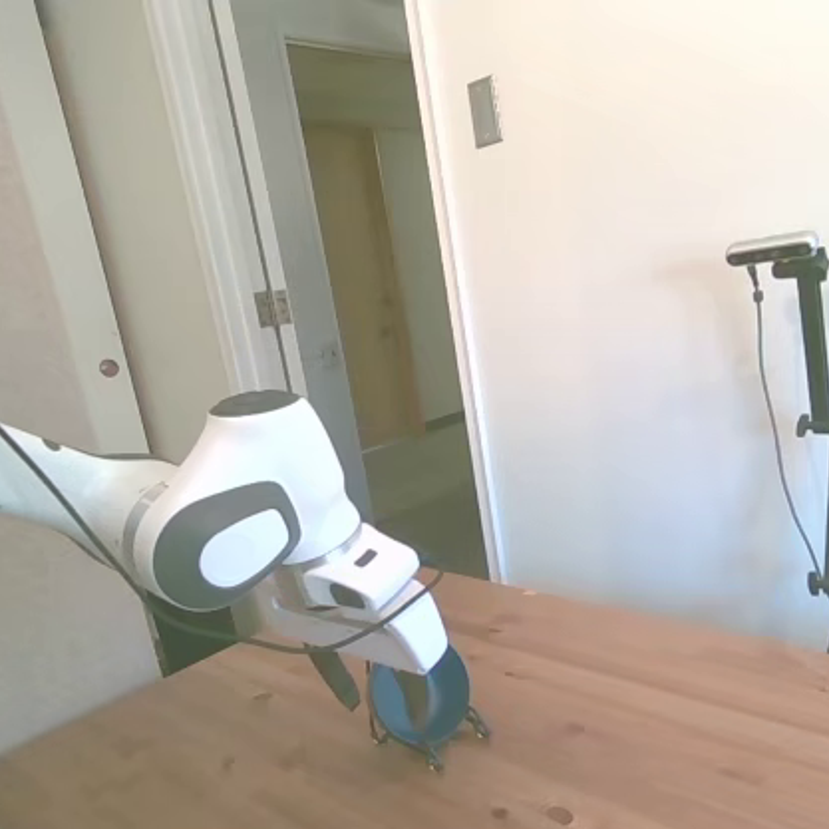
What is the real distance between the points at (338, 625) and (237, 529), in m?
0.17
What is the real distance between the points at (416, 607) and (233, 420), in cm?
20.7
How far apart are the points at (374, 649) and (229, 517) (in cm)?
19.5
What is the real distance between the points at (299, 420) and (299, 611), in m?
0.21
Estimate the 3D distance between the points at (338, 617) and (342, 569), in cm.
7.3
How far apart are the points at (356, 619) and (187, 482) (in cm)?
19.2
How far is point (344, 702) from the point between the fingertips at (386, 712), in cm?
4.5
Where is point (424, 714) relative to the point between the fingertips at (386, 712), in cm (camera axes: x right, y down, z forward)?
4.1, -0.7, -2.9
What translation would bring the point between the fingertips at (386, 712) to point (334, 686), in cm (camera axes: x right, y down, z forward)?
-5.1, -2.5, 0.3
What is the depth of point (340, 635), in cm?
69.9
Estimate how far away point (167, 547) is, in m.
0.53
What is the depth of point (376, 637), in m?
0.67
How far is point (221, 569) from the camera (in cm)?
55.3
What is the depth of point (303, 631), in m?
0.73
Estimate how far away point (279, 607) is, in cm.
73.1
